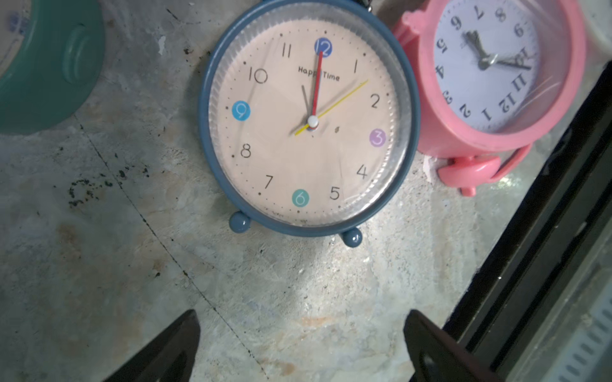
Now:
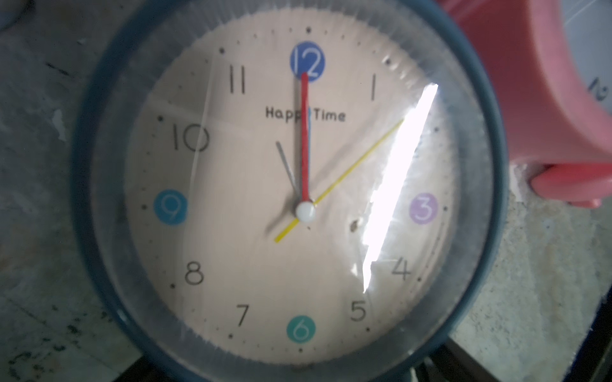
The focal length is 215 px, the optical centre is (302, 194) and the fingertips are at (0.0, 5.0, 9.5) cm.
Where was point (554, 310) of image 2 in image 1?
[443, 268]
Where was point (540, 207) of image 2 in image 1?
[442, 189]
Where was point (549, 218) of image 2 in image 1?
[447, 200]
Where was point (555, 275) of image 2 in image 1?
[447, 242]
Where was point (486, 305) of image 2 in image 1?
[397, 248]
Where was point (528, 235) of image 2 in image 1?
[432, 207]
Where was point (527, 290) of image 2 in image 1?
[426, 246]
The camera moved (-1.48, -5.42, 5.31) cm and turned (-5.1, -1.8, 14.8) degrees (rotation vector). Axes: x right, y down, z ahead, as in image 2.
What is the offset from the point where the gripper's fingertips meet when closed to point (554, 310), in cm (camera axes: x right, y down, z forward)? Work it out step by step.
In image 1: (443, 268)
Lens distortion: small
With the camera's turn undone = (443, 268) rotated by (5.1, 1.8, -14.8) degrees = (462, 210)
Disparity in y = 210 - 310 = -100 px
Pixels from centre = 210 - 194 = 16 px
Depth = (focal length * move down - pixels from centre * move ahead) / disparity = (215 * (-5.42) - 16 * 5.31) / (-100) = (-1165.3 - 84.96) / (-100) = -1250.26 / (-100) = 12.5 cm
Right of the camera ≈ 14.8 cm
Down from the camera ≈ 6.3 cm
From the fingertips = (right, down, depth) - fingertips = (14.8, 6.3, 12.5) - (0.0, 5.0, 9.5) = (14.8, 1.3, 3.0) cm
Is that point where the fingertips would close? no
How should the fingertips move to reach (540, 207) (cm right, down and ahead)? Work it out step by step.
In image 1: (442, 189)
Lens distortion: small
With the camera's turn undone = (442, 189) rotated by (5.1, 1.8, -14.8) degrees = (445, 132)
Disparity in x = 445 - 540 = -95 px
Pixels from centre = 445 - 302 = 143 px
Depth = (focal length * move right - pixels from centre * move ahead) / disparity = (215 * (-1.48) - 143 * 5.31) / (-95) = (-318.2 - 759.33) / (-95) = -1077.53 / (-95) = 11.3 cm
Right of the camera = (x - centre x) * depth / focal length = (540 - 302) * 11.3 / 215 = 12.5 cm
Down from the camera = (y - centre y) * depth / focal length = (207 - 194) * 11.3 / 215 = 0.7 cm
From the fingertips = (right, down, depth) - fingertips = (12.5, 0.7, 11.3) - (0.0, 5.0, 9.5) = (12.5, -4.3, 1.8) cm
Is that point where the fingertips would close? no
